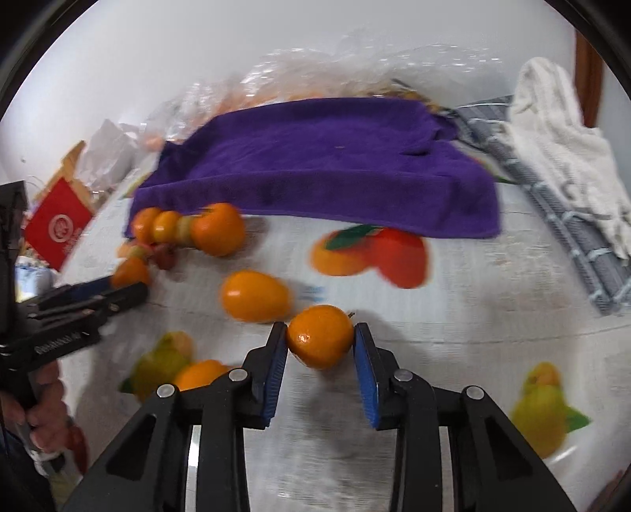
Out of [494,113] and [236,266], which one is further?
[494,113]

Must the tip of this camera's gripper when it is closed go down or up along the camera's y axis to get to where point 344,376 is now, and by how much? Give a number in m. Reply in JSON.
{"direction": "down", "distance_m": 0.021}

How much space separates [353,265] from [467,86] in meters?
0.354

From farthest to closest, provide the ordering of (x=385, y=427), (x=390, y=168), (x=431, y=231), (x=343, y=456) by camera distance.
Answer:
1. (x=390, y=168)
2. (x=431, y=231)
3. (x=343, y=456)
4. (x=385, y=427)

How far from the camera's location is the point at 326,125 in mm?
291

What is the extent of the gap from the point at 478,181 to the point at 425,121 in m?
0.125

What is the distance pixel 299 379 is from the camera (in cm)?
12.2

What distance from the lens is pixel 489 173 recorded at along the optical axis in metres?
0.151

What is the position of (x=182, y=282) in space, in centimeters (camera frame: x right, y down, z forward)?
(-11.1, 1.1, 17.4)

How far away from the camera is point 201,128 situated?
301 millimetres

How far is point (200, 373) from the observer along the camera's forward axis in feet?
0.346

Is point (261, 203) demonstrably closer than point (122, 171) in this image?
Yes

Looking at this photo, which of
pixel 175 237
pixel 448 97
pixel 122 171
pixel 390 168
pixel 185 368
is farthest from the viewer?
pixel 122 171

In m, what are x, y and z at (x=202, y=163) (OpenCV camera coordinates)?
(-0.162, -0.144, 0.283)

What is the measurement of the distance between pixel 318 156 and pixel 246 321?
0.613 ft

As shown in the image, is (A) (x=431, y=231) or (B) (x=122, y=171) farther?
(B) (x=122, y=171)

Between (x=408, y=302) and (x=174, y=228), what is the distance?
0.195 meters

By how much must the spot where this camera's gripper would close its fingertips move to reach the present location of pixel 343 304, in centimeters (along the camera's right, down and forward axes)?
(1.3, -1.5, 1.6)

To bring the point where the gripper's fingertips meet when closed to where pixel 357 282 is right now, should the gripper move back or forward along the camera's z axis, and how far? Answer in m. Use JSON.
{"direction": "forward", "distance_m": 0.024}

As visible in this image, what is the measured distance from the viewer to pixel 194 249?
193 millimetres

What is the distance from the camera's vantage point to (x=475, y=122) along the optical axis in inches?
8.52

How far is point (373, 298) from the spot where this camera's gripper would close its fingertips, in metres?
0.039

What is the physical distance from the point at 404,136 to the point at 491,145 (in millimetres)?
107

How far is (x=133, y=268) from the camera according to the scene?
0.158 metres

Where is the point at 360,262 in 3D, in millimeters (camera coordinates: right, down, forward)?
(27, -4, 161)

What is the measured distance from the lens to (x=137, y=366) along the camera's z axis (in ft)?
0.427

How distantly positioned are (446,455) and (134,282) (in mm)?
240
